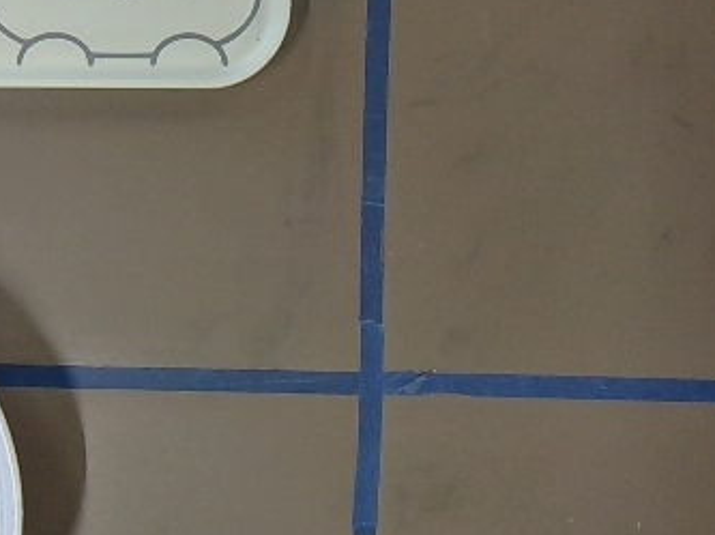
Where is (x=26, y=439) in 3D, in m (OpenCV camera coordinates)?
(-0.142, 0.074, 0.426)

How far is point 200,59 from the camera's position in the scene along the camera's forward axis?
413 mm

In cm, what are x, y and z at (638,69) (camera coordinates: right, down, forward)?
(11.8, -8.3, 42.2)

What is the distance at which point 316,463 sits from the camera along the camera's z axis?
429 millimetres

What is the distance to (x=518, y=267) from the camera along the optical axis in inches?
16.77

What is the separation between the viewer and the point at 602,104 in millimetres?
422

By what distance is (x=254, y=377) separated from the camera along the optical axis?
42.6cm

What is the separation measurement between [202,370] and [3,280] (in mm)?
93

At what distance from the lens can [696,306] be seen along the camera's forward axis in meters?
0.429

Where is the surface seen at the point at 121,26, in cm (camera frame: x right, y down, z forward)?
(-9.8, -10.0, 41.2)

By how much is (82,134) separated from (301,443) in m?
0.161

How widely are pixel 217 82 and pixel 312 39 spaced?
0.044m

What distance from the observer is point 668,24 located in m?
0.421

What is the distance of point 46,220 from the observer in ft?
1.375

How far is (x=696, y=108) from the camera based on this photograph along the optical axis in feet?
1.389

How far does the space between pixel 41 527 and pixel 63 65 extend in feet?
0.648

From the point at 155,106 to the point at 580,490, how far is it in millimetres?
245

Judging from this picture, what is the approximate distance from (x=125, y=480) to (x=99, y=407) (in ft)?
0.110
